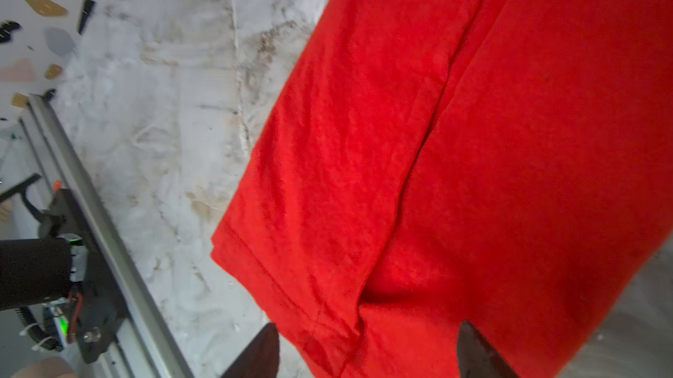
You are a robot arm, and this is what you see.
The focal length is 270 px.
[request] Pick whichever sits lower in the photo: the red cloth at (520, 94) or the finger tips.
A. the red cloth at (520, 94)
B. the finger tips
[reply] B
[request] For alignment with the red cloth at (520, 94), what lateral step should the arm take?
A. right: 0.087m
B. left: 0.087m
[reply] A
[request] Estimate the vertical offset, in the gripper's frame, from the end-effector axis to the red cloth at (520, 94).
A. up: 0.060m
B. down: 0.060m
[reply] A
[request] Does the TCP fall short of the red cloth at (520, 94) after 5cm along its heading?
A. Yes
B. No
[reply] A
